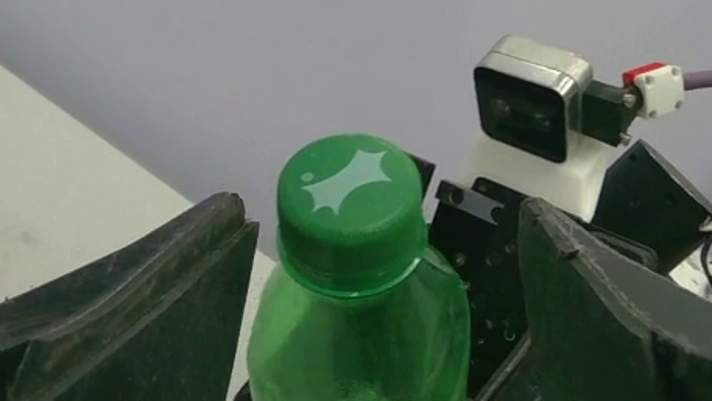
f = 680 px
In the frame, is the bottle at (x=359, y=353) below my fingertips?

yes

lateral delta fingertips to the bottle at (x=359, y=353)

0.005 m to the left

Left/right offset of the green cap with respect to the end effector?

0.006 m to the left

